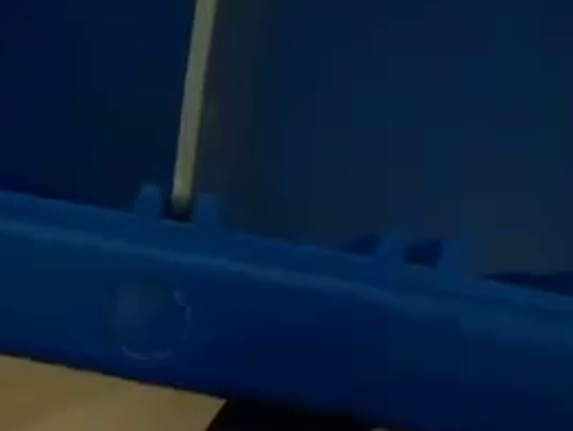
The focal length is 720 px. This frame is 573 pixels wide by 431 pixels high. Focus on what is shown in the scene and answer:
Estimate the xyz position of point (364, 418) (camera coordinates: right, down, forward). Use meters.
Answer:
(0.009, 0.024, 0.086)

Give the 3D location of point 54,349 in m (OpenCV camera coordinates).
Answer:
(-0.028, 0.016, 0.085)

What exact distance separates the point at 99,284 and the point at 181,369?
1.4 centimetres

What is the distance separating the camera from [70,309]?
0.278 feet

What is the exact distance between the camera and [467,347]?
8.6cm

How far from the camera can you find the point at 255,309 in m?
0.086

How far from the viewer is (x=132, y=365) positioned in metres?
0.085

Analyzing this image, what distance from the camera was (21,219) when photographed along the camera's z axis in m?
0.086

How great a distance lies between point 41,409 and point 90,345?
8.61 inches

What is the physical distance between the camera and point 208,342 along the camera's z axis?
0.280ft

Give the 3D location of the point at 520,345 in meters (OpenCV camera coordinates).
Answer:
(0.027, 0.015, 0.086)

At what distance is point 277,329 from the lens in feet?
0.282

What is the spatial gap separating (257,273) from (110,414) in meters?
0.217

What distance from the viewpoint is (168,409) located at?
0.279m

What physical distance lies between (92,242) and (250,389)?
0.086 ft

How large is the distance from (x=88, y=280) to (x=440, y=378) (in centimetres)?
4.4

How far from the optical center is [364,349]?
0.086 m
